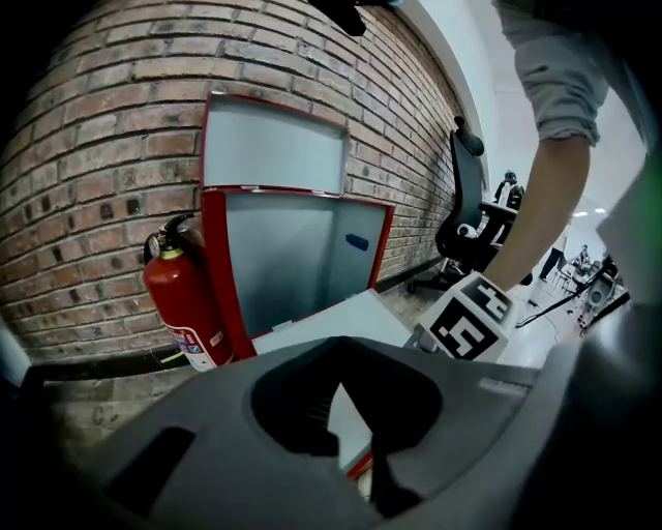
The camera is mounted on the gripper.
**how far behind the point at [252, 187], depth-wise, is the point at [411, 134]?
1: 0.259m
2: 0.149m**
1

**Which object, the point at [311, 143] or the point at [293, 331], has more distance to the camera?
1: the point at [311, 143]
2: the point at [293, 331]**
1

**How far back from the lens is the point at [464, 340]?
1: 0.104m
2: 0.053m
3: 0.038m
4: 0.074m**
1

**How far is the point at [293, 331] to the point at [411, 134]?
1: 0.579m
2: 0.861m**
2

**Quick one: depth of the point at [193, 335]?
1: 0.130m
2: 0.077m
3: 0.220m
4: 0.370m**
3

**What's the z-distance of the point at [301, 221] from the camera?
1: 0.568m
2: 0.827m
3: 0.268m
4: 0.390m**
4

